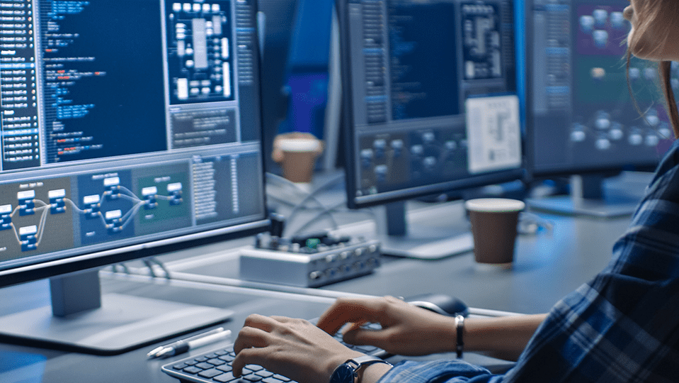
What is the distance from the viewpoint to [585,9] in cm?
220

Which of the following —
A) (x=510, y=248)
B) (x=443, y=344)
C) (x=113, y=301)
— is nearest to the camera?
(x=443, y=344)

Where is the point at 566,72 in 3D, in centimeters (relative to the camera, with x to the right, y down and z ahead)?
(52, -27, 217)

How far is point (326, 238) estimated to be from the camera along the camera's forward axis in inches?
65.4

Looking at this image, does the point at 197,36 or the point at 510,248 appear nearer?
the point at 197,36

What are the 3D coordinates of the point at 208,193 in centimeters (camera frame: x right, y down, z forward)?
(-19, 0, 139)

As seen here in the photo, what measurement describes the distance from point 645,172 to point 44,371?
1958 mm

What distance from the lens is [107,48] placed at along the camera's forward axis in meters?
1.25

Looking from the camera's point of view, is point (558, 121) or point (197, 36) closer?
point (197, 36)

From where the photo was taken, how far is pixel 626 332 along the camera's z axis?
0.76 meters

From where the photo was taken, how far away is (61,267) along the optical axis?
121 centimetres

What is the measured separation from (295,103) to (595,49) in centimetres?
196

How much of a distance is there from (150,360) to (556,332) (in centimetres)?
58

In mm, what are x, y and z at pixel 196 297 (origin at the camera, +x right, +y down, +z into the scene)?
(-221, 164, 1516)

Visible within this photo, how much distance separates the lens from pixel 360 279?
1632 mm

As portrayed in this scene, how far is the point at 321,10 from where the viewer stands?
13.3 ft

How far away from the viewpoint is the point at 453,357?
120 centimetres

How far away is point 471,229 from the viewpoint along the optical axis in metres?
1.80

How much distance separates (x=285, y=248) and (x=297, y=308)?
21cm

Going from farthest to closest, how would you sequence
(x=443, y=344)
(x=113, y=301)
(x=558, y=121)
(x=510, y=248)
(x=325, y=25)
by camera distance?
(x=325, y=25) > (x=558, y=121) > (x=510, y=248) > (x=113, y=301) > (x=443, y=344)

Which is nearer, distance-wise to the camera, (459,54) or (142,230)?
(142,230)

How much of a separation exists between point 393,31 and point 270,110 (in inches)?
32.9

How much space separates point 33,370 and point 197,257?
687 mm
